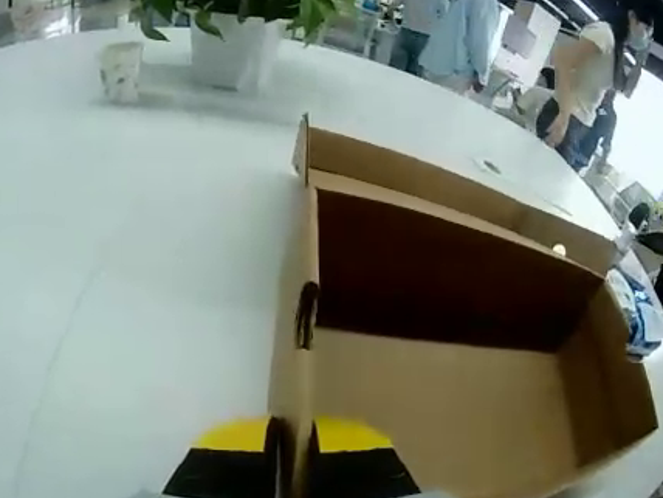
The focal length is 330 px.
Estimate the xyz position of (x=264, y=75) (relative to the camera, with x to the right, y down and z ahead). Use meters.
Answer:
(-0.099, -0.284, 0.472)

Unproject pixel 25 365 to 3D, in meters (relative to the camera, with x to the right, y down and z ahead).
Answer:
(-0.183, 0.067, 0.123)

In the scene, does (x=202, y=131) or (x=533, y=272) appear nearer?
(x=533, y=272)

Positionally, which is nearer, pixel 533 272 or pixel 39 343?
pixel 39 343

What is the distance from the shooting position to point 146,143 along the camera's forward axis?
0.303m

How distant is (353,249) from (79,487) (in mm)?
205

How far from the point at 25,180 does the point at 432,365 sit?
405mm

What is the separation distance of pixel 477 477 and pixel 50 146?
0.507 meters

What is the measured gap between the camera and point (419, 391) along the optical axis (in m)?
0.188

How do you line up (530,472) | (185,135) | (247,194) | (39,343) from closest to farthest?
1. (39,343)
2. (530,472)
3. (247,194)
4. (185,135)

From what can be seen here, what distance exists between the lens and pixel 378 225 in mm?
178

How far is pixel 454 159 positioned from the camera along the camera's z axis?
0.505 meters

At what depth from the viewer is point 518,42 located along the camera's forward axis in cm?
276.5

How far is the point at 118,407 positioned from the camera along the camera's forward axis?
13.5 cm

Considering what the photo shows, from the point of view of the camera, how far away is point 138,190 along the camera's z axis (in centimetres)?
25.2

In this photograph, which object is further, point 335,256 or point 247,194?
point 247,194

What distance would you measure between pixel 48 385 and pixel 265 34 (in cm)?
48.3

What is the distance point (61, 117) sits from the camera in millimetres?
310

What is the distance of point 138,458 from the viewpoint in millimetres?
121

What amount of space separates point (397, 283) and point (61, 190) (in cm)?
30.1

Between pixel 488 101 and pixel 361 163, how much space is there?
274.1 cm

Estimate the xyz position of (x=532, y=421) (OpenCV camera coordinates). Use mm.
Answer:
(164, 127, 195)

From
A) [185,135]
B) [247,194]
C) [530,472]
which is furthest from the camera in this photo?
[185,135]
